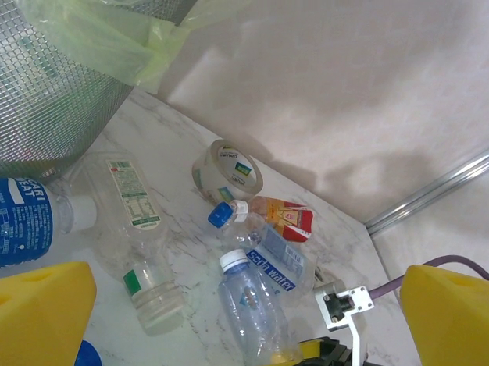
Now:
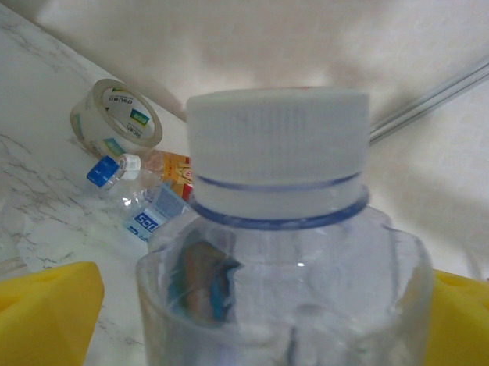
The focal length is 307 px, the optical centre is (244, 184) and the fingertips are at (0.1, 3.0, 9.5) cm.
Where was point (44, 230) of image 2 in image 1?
[180, 262]
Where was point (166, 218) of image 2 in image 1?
[273, 255]
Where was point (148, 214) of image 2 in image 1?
[258, 251]
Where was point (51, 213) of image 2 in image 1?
[184, 249]
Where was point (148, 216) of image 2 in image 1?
[258, 253]
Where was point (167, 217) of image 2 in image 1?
[274, 253]
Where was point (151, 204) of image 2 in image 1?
[260, 242]
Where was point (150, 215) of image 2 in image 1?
[259, 252]
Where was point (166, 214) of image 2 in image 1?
[273, 251]
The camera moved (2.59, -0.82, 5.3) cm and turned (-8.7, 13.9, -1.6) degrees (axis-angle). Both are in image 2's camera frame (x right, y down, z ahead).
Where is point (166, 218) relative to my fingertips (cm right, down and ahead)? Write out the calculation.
Same point in image 1: (273, 255)
Lens distortion: small
Corrected for the turn = (273, 255) rotated by (8.7, -13.9, 1.6) degrees = (197, 207)
Shift in x = 197 - 166 = 31 px
Pixels from centre = 197 - 244 = -47 px
Depth = (focal length × move right - pixels from centre × move ahead) / shift = (307 × 2.59 - (-47) × 5.3) / 31 = (795.13 - (-249.1)) / 31 = 1044.23 / 31 = 33.7 cm
Right of the camera = (x - centre x) × depth / focal length = (166 - 244) × 33.7 / 307 = -8.6 cm
Down from the camera = (y - centre y) × depth / focal length = (218 - 184) × 33.7 / 307 = 3.7 cm
Offset = (right, down, depth) - fingertips = (-8.6, 3.7, 33.7) - (0.1, 3.0, 9.5) = (-8.7, 0.7, 24.2) cm
Would the fingertips close on that exact spot? no
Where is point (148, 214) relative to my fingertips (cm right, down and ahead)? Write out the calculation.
Same point in image 1: (258, 251)
Lens distortion: small
Corrected for the turn = (258, 251) rotated by (8.7, -13.9, 1.6) degrees = (182, 203)
Shift in x = 182 - 148 = 34 px
Pixels from centre = 182 - 244 = -62 px
Depth = (focal length × move right - pixels from centre × move ahead) / shift = (307 × 2.59 - (-62) × 5.3) / 34 = (795.13 - (-328.6)) / 34 = 1123.73 / 34 = 33.1 cm
Right of the camera = (x - centre x) × depth / focal length = (148 - 244) × 33.1 / 307 = -10.4 cm
Down from the camera = (y - centre y) × depth / focal length = (214 - 184) × 33.1 / 307 = 3.2 cm
Offset = (right, down, depth) - fingertips = (-10.4, 3.2, 33.1) - (0.1, 3.0, 9.5) = (-10.5, 0.2, 23.6) cm
Would the fingertips close on that exact spot? no
